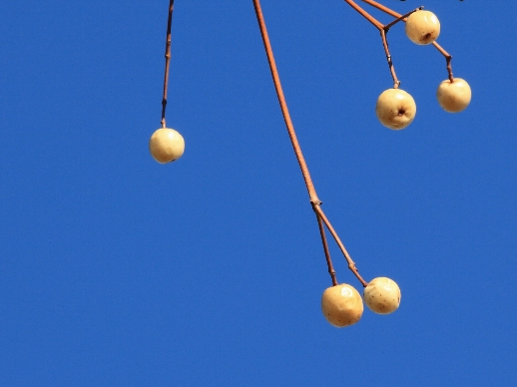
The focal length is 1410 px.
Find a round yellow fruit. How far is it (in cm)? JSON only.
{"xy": [341, 305], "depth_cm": 42.4}
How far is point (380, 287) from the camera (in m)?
0.428
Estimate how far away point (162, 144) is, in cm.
48.9
